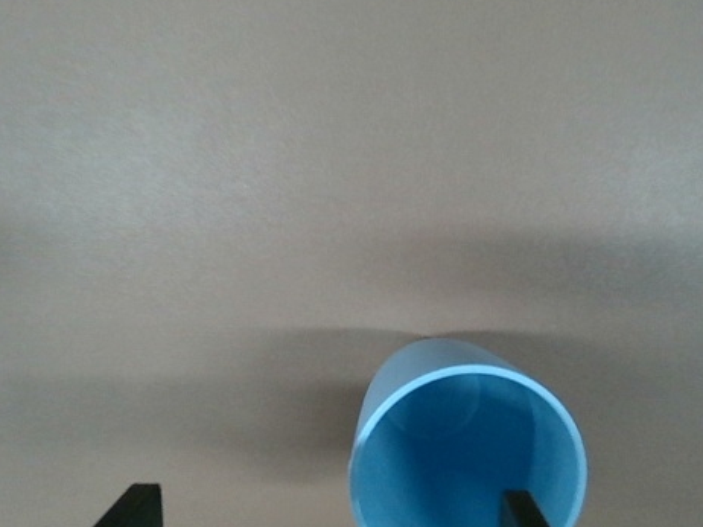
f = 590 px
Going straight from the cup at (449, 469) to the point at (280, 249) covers 130 mm.
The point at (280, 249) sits 288 mm from the camera.
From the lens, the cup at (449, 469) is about 259 mm away.
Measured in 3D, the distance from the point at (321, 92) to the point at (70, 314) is 163 mm.
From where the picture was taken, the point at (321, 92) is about 283 mm away.
